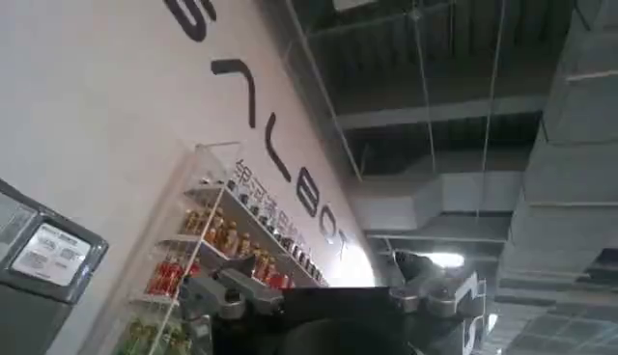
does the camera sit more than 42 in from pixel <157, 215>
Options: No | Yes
Yes
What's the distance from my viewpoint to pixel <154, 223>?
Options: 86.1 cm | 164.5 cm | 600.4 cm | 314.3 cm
164.5 cm
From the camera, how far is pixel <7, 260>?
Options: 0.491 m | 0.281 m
0.491 m
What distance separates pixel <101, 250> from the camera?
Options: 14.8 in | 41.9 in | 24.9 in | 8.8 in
24.9 in
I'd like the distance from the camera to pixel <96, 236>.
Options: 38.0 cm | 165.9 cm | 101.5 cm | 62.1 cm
62.1 cm
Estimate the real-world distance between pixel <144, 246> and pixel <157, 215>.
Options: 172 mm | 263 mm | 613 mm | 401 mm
172 mm
